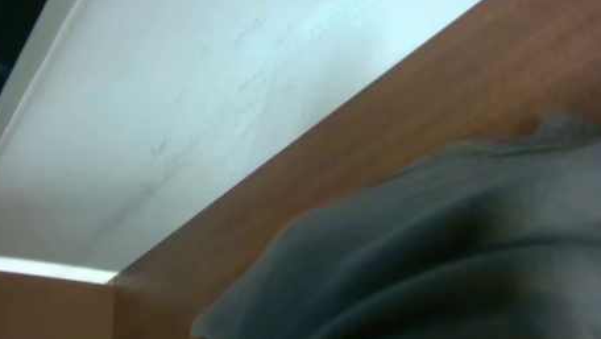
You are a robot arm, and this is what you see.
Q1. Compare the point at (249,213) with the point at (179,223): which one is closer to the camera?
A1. The point at (249,213).

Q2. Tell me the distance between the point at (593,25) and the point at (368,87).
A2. ~26.7 centimeters.

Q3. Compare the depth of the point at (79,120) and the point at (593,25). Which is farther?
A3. The point at (79,120).

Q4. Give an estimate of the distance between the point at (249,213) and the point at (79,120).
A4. ~30.5 centimeters.

